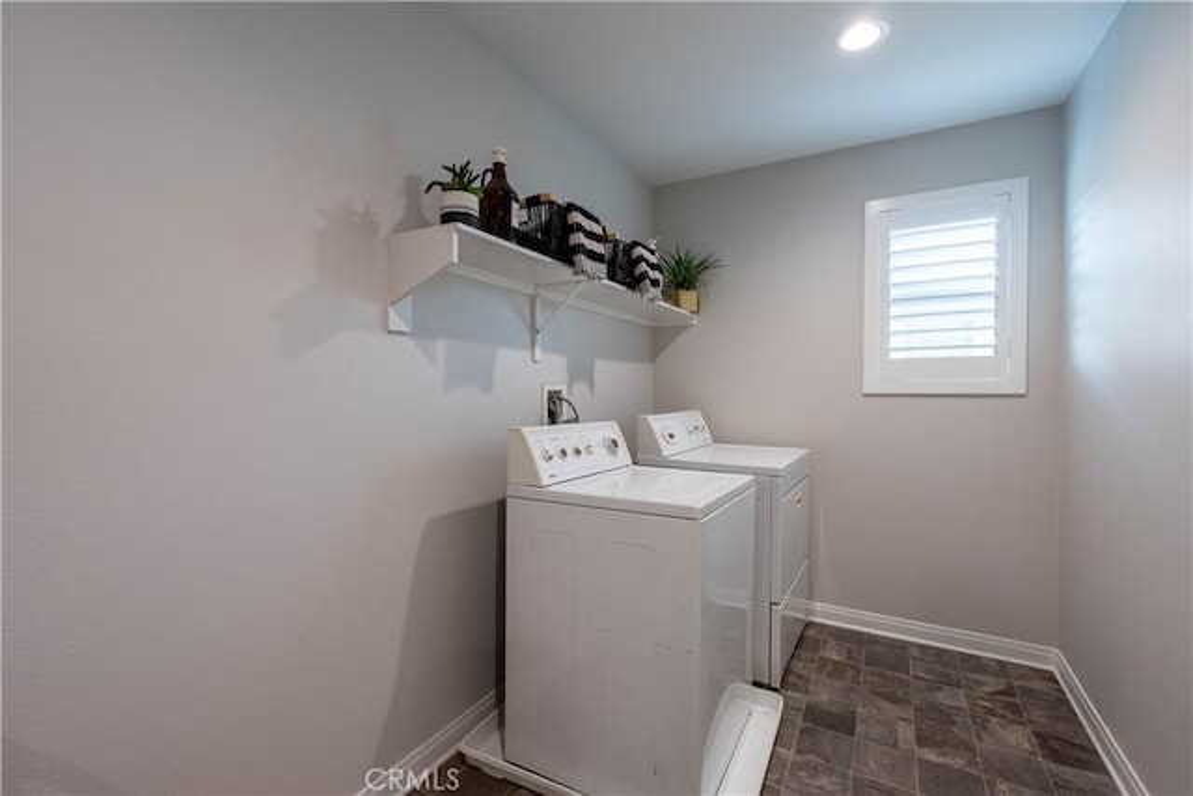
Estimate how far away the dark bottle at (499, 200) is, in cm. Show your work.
Edge pixels: (504, 150), (495, 236)
Real span ~ 24.7 cm
Span in pixels = sqrt((504 - 495)**2 + (236 - 150)**2) = 86 px
Focal length ~ 510 px
Distance from the camera = focal length * real span / span in pixels = 510 * 24.7 / 86 = 146.5 cm
